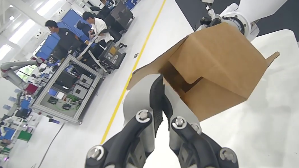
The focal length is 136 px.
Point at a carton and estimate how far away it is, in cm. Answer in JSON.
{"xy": [219, 63], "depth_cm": 12.3}
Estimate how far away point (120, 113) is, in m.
2.032
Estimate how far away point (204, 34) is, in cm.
13.7
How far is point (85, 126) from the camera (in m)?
2.578
